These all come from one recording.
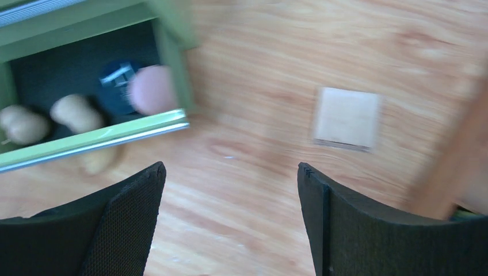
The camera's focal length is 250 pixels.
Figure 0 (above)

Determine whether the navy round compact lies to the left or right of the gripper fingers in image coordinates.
Left.
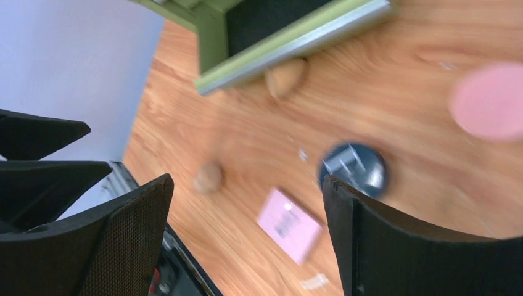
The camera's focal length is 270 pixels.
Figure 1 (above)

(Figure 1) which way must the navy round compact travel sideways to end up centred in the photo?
Left.
